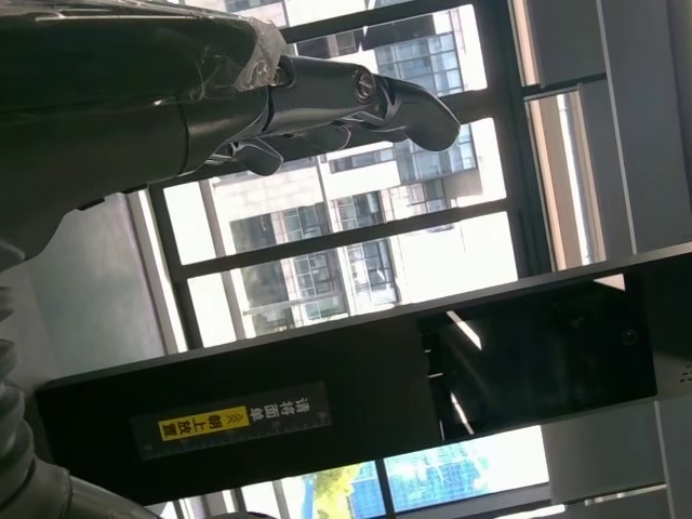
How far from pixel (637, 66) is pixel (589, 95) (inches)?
8.5 inches.
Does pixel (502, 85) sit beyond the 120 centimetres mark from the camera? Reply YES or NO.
YES.
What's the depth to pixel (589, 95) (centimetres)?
226.1 centimetres.
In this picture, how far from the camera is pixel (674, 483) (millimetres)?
2205 millimetres.
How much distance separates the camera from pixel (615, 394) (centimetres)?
45.2 centimetres.
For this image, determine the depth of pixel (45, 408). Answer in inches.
17.4 inches.
